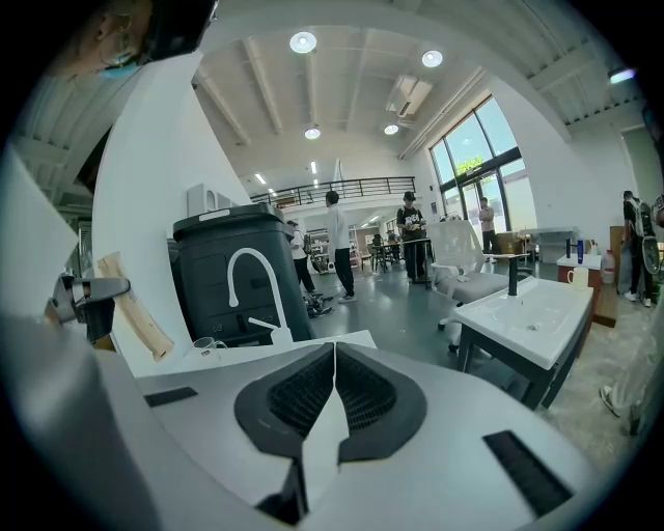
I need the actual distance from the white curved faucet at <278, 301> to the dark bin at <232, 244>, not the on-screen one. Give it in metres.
About 0.38 m, straight-line.
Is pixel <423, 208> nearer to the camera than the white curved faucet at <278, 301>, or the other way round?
It looks like the white curved faucet at <278, 301> is nearer.
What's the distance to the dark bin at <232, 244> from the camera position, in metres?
Roughly 0.58 m.
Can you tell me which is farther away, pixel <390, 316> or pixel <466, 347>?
Pixel <390, 316>.
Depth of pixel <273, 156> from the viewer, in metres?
It's about 4.61 m away.
